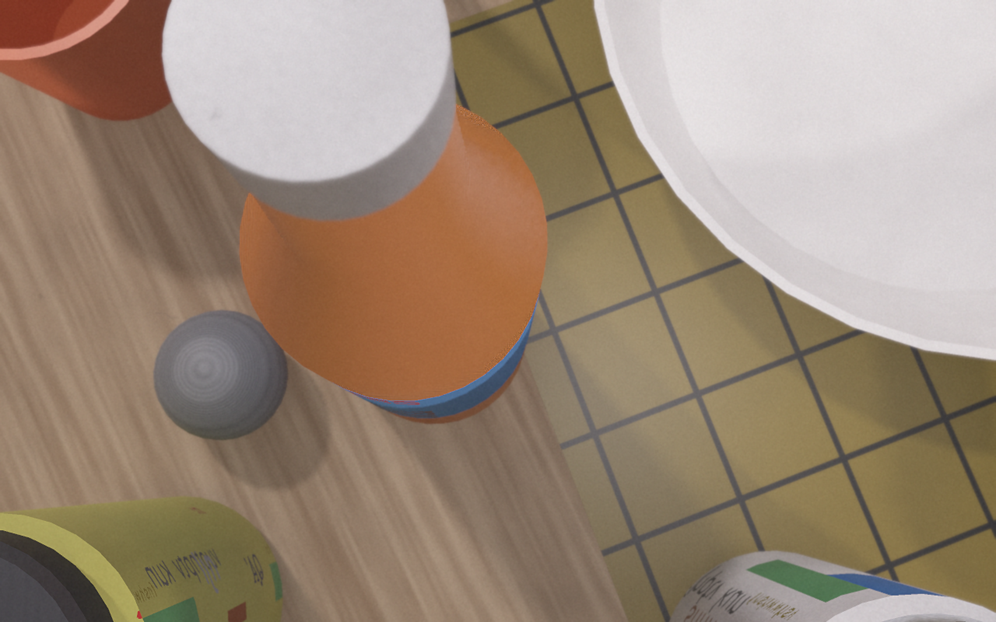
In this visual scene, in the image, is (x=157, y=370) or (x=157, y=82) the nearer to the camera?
(x=157, y=370)

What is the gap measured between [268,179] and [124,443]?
0.824 feet

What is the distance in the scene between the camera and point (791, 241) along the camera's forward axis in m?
0.336

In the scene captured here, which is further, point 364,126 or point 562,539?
point 562,539

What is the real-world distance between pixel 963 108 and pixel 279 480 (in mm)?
257

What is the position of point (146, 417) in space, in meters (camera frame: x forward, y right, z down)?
(0.332, -0.114, 0.035)

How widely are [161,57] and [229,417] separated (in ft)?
0.369

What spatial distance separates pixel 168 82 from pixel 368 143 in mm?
22

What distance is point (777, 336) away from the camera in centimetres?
33.6

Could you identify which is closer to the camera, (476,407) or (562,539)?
(476,407)

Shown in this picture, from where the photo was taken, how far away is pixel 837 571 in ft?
0.844

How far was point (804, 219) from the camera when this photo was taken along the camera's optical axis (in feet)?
1.107

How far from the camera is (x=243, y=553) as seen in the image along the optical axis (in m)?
0.288

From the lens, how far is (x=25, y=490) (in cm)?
32.8

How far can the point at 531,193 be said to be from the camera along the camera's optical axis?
19.4cm

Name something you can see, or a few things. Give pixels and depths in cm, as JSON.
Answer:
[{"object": "bottle", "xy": [366, 195], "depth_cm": 11.4}]

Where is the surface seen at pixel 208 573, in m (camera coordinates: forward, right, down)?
(0.250, -0.070, 0.064)

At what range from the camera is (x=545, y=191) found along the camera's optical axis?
1.125 ft
